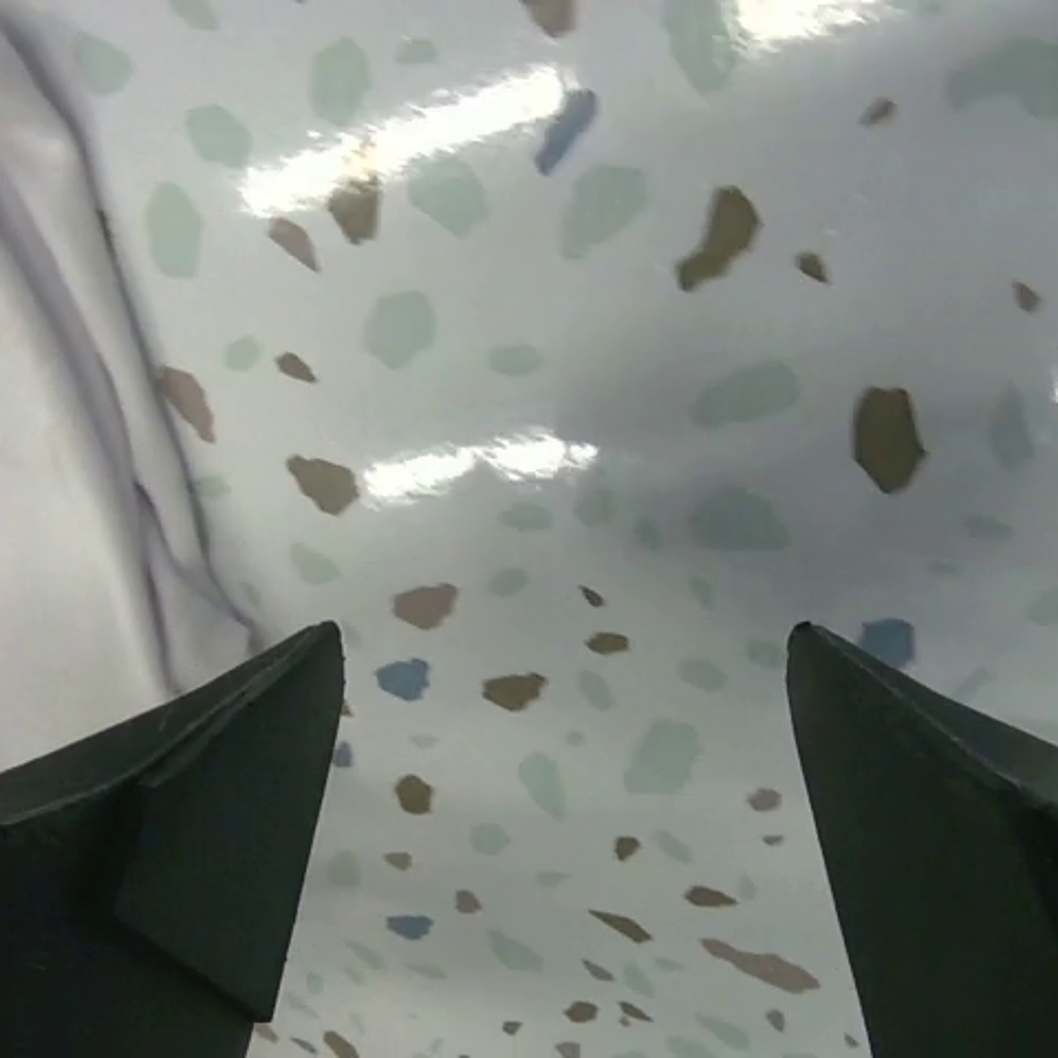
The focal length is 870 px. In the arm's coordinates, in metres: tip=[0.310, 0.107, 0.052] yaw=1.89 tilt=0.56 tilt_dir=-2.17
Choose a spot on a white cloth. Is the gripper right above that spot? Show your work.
White cloth: at (36, 600)
Where the gripper would land: (638, 545)
Error right in the picture ≈ -0.164 m
Error up in the picture ≈ -0.035 m
Picture right, in the arm's axes = (cos(yaw), sin(yaw)) = (cos(1.89), sin(1.89)) = (-0.314, 0.949)
Picture up, in the arm's axes = (-sin(yaw), cos(yaw)) = (-0.949, -0.314)
Move = error right × picture right + error up × picture up = -0.164 × (-0.314, 0.949) + (-0.035) × (-0.949, -0.314) = (0.085, -0.145) m
Goal = tip + move = (0.310, 0.107) + (0.085, -0.145) = (0.395, -0.038) m
Length of the move = √(0.085² + (-0.145)²) = 0.168 m
Lined up (within 0.02 m)? 0.168 ≥ 0.02, so no
